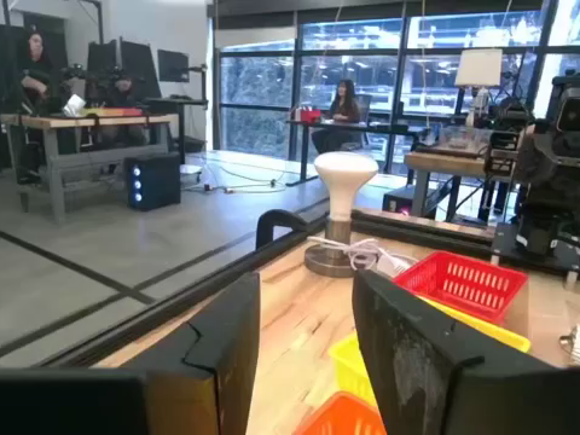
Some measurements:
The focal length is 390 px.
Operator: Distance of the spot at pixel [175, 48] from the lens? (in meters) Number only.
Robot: 4.60
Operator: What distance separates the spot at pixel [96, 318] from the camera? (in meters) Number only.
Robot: 1.96
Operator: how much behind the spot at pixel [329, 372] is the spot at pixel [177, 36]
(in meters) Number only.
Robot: 4.20
